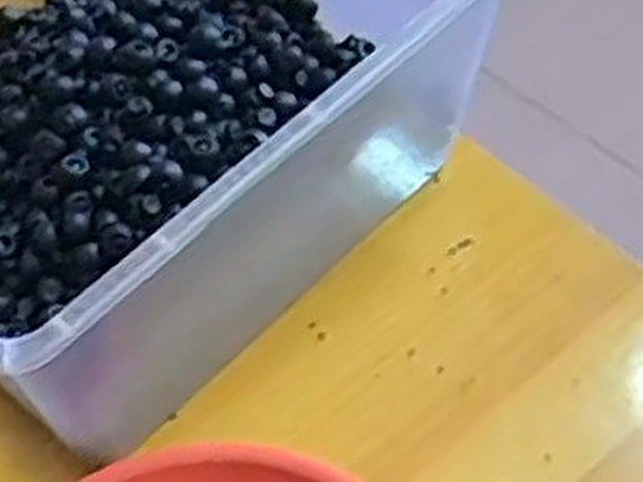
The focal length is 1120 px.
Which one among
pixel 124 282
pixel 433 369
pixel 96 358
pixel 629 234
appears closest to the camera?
pixel 124 282

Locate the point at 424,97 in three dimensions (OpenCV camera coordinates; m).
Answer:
(0.048, -0.067, 0.540)

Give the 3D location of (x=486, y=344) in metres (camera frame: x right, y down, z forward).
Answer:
(0.075, 0.048, 0.513)

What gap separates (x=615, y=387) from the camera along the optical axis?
492mm

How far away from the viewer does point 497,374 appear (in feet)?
1.650

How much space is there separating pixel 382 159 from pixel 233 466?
17.3 centimetres

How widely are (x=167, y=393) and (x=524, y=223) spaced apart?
0.192 meters

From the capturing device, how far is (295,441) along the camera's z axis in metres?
0.483

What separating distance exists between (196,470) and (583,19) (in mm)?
1896

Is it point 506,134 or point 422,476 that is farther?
point 506,134

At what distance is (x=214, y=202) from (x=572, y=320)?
205 mm

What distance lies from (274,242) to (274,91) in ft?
0.262

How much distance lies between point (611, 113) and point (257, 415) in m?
1.922

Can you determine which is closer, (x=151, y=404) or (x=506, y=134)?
(x=151, y=404)

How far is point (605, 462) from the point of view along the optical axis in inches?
18.67

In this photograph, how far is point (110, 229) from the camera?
50.2 cm

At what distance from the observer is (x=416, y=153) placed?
55.7cm

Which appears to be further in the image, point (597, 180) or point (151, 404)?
point (597, 180)

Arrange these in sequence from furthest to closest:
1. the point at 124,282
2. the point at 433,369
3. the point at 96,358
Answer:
the point at 433,369, the point at 96,358, the point at 124,282

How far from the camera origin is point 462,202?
56.1cm

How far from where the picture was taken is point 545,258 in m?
0.538

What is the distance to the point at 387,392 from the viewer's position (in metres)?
0.499

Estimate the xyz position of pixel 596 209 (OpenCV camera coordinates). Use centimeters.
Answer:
(29.2, -3.3, 120.7)
